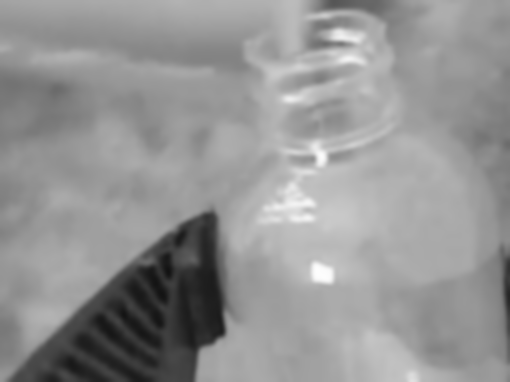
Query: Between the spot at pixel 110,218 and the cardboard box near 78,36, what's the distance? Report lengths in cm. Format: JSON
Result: {"answer_cm": 5.8}
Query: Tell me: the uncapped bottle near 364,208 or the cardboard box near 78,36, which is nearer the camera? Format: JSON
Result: {"answer": "uncapped bottle"}
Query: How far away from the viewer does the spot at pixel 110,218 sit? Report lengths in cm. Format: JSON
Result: {"answer_cm": 23.5}
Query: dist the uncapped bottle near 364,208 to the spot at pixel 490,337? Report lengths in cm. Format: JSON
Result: {"answer_cm": 2.8}
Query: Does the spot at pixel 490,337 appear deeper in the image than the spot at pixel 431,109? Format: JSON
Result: {"answer": false}
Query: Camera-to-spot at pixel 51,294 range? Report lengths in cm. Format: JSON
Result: {"answer_cm": 23.5}
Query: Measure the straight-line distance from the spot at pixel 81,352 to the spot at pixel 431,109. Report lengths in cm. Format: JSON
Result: {"answer_cm": 14.6}
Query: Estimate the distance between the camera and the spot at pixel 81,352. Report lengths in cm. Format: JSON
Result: {"answer_cm": 10.8}
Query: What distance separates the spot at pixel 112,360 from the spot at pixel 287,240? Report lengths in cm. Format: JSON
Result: {"answer_cm": 3.3}
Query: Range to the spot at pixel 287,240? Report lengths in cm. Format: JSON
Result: {"answer_cm": 12.7}
